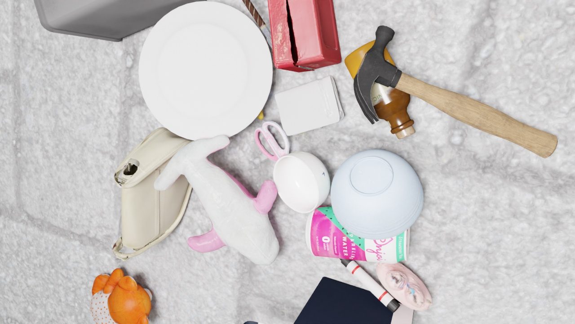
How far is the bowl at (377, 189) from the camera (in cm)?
64.7
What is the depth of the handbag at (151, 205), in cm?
80.5
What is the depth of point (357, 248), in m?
0.658
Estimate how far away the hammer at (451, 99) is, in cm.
60.5
